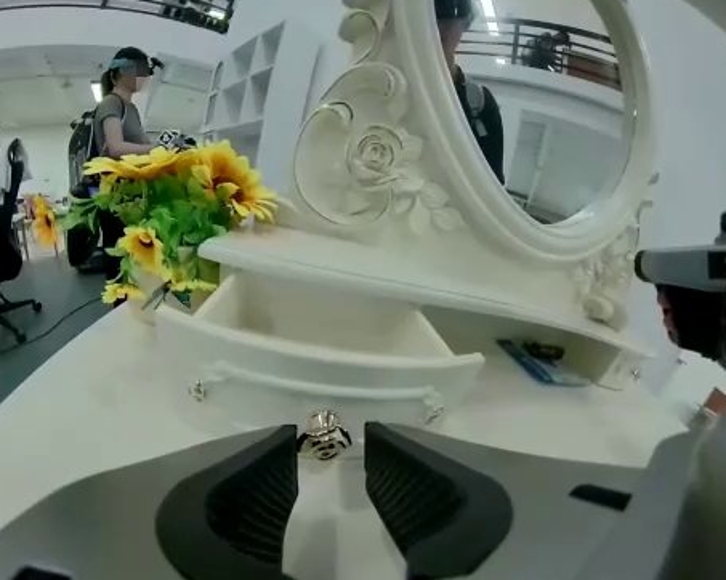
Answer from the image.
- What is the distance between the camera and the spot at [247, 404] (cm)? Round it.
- 10 centimeters
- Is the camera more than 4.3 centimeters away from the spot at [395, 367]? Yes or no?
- yes
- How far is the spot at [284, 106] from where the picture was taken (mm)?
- 1135 millimeters
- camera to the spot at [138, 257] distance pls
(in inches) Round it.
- 5 inches
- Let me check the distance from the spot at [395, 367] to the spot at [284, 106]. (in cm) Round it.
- 154 centimeters
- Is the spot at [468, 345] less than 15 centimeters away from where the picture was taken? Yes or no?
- no
